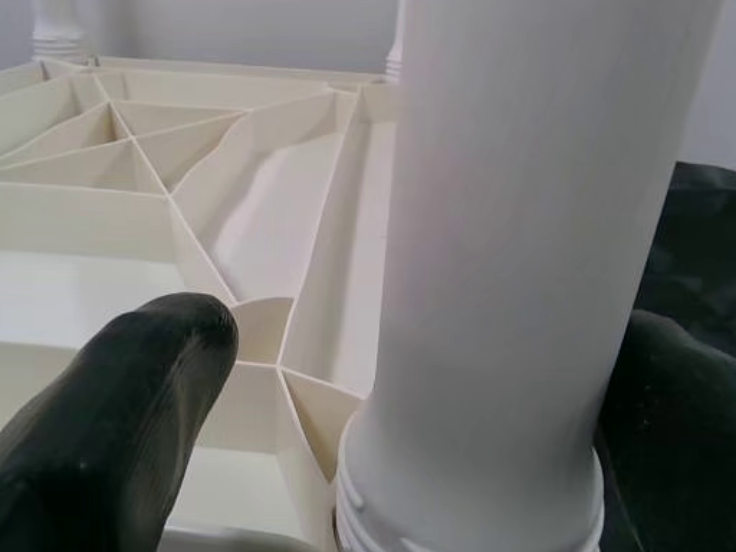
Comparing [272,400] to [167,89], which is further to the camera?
[167,89]

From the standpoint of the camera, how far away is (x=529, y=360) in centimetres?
7.0

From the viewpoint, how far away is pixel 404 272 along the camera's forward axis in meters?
0.072

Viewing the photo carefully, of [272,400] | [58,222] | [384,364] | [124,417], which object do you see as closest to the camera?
[124,417]

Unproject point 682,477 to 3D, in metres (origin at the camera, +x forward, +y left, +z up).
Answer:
(0.070, -0.038, -0.024)

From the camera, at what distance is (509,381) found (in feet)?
0.236

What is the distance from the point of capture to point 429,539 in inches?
3.36

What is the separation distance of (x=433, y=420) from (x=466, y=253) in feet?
0.084

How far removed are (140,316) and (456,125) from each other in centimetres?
4.8

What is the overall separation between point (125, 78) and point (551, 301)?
46.1cm

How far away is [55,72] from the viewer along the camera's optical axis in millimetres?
456

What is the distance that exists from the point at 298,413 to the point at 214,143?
0.247 m

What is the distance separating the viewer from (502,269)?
0.214 ft

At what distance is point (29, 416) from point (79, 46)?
492mm

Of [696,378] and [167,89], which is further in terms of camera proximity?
[167,89]

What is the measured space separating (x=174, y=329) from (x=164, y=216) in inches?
7.29

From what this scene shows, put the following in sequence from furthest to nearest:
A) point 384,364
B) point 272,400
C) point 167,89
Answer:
point 167,89, point 272,400, point 384,364

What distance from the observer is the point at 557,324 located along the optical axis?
68 millimetres

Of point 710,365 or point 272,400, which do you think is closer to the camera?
point 710,365

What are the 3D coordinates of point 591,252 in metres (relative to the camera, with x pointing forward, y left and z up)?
(0.065, -0.025, 0.003)

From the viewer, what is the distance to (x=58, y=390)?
0.063 m

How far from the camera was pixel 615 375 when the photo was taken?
0.082 meters

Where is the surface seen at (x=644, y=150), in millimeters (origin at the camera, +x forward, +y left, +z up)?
(64, -30, 14)
